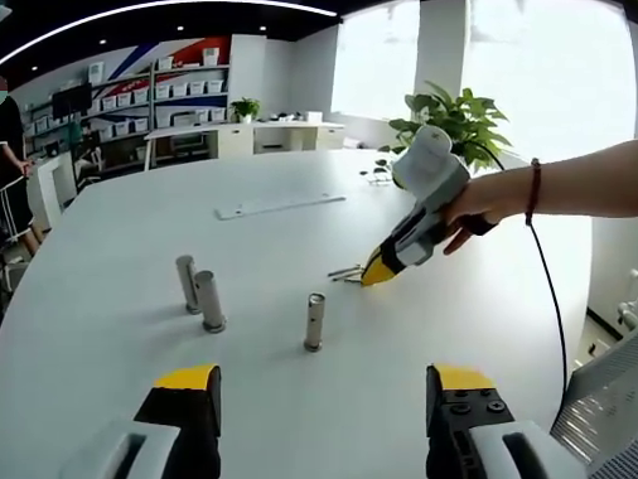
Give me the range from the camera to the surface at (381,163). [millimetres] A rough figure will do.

789

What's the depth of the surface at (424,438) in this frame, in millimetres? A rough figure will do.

158

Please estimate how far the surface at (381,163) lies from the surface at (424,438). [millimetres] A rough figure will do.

753

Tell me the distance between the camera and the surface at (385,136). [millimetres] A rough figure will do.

3402

